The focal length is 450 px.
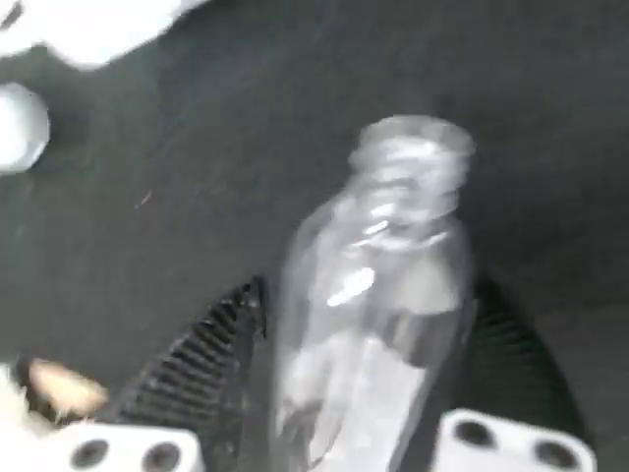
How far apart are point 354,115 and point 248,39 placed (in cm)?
2.8

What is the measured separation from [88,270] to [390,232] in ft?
0.317

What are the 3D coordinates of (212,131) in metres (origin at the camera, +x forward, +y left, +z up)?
(0.109, 0.023, 0.024)

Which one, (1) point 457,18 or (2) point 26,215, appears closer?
(1) point 457,18

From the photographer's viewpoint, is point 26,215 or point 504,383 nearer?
point 504,383

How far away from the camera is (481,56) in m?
0.091

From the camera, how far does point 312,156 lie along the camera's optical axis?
10.8 cm

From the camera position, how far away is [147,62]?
0.338ft

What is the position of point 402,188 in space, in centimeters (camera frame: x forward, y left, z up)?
(10.2, -2.1, 1.0)

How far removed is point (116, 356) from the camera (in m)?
0.162

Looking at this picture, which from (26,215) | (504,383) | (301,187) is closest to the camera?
(504,383)

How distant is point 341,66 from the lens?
0.316 ft

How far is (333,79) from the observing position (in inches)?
3.86

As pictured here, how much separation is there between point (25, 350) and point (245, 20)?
0.495ft

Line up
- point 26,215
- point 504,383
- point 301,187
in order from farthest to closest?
1. point 26,215
2. point 301,187
3. point 504,383

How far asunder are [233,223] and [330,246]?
30mm

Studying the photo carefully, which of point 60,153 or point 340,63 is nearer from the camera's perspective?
point 340,63

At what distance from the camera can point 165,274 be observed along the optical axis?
137mm

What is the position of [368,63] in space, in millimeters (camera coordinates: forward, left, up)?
(95, -13, 35)

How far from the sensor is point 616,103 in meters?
0.091

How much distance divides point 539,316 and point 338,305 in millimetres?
56

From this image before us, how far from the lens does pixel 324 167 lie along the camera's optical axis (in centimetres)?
10.9
